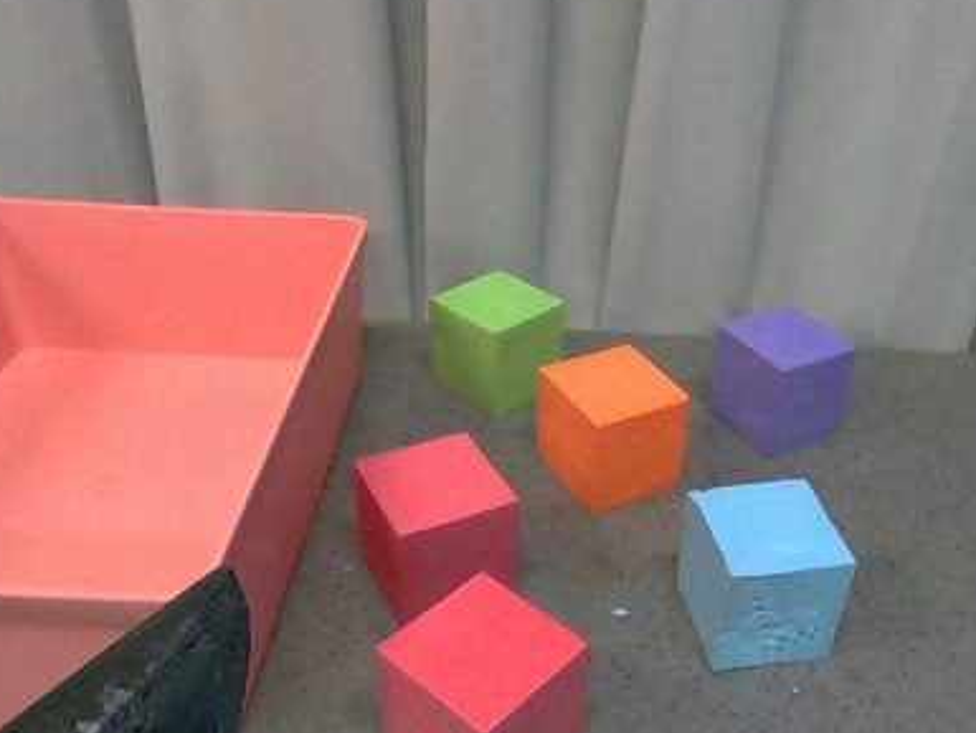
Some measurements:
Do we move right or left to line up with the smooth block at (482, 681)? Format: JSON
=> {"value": "left"}
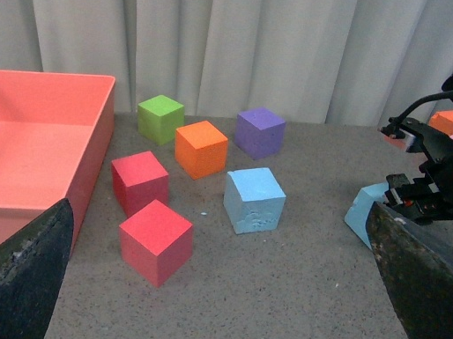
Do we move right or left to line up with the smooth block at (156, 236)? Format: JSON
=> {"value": "left"}
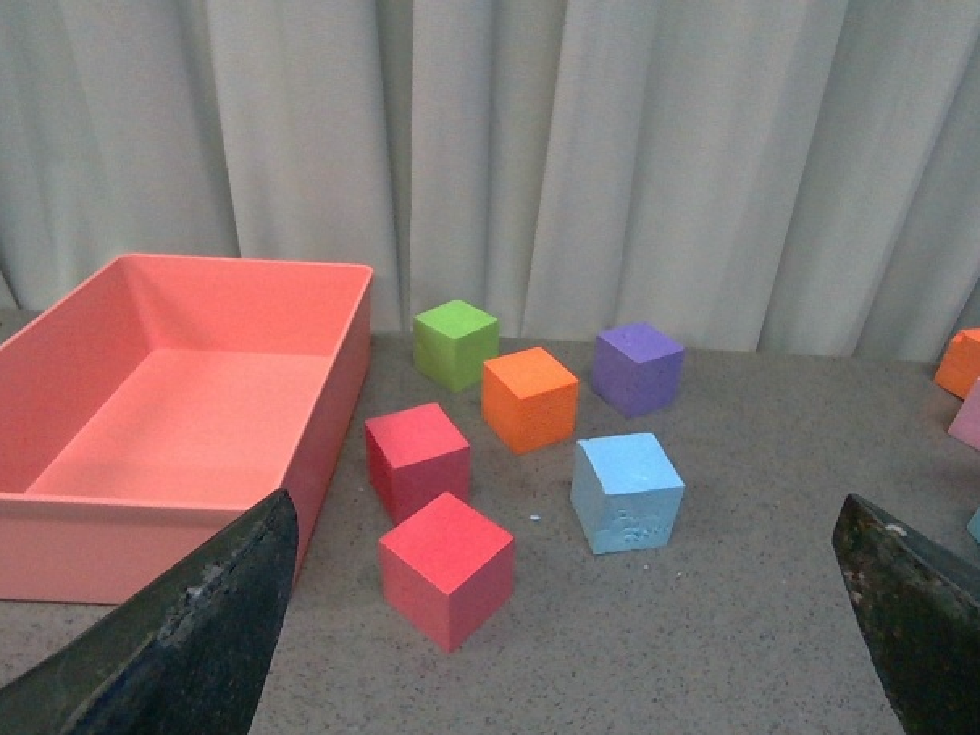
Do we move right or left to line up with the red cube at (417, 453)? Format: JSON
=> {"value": "left"}
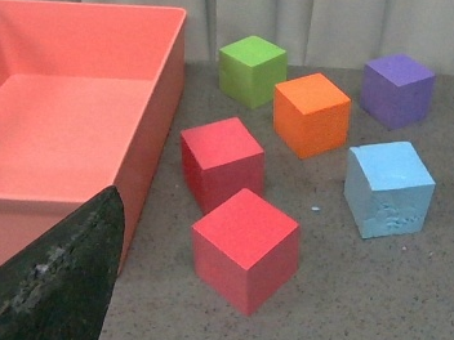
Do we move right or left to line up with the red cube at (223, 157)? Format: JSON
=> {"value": "left"}
